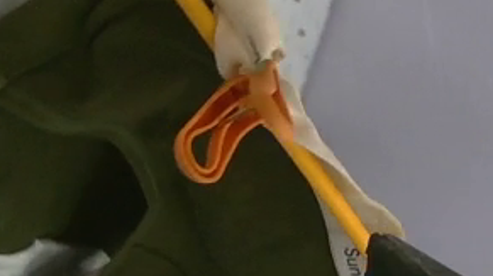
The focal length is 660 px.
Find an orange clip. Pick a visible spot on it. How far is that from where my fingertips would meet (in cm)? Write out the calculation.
Where the fingertips would meet: at (172, 243), depth: about 14.8 cm
Orange clip: at (249, 102), depth: about 18.9 cm
Forward = object depth - fingertip depth = 18.9 - 14.8 = 4.1 cm
Right of the fingertips: about 2.0 cm
Down from the fingertips: about -3.3 cm
Distance = sqrt(forward^2 + right^2 + down^2) = sqrt(4.1^2 + 2.0^2 + (-3.3)^2) = 5.6 cm
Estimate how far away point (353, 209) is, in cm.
21.5
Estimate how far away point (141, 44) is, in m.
0.239
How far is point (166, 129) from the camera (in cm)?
24.2
